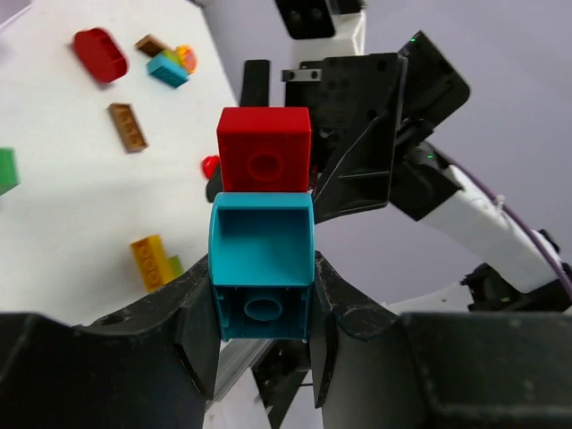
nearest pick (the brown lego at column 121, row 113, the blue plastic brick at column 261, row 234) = the blue plastic brick
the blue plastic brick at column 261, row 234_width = 3 cm
